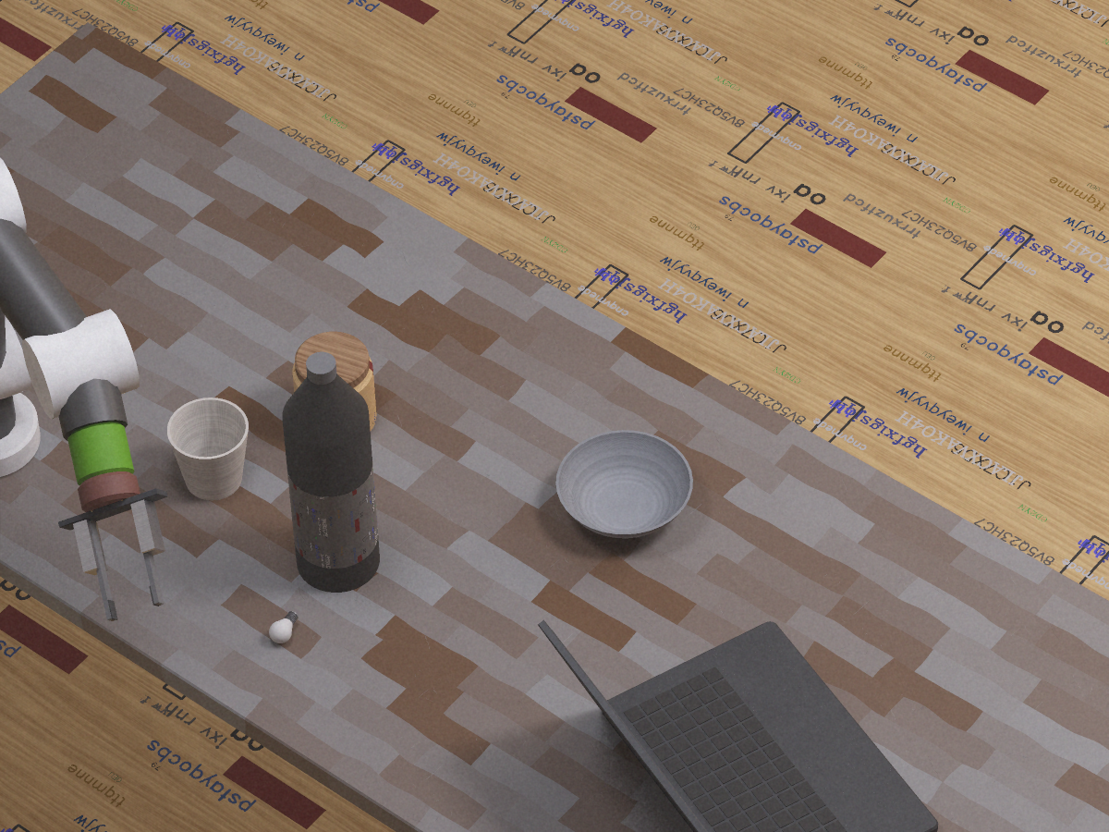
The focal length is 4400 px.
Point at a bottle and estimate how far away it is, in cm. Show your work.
Pixel: (331, 480)
Edge pixels: (287, 476), (373, 468)
Apparent size = √((373 − 287)² + (476 − 468)²) = 86 px
Physical size ≈ 8.8 cm
Depth = focal length × physical size / apparent size = 4400 × 8.8 / 86 = 450.2 cm
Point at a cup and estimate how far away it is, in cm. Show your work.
Pixel: (210, 446)
Edge pixels: (207, 397), (207, 499)
Apparent size = 499 − 397 = 102 px
Physical size ≈ 10.8 cm
Depth = focal length × physical size / apparent size = 4400 × 10.8 / 102 = 465.9 cm
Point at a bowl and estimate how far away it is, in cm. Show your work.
Pixel: (624, 483)
Edge pixels: (556, 483), (692, 483)
Apparent size = 692 − 556 = 136 px
Physical size ≈ 14.4 cm
Depth = focal length × physical size / apparent size = 4400 × 14.4 / 136 = 465.9 cm
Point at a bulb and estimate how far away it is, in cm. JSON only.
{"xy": [283, 628], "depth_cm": 455.2}
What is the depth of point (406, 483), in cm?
470.8
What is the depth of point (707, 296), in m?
5.855
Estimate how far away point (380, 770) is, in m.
4.457
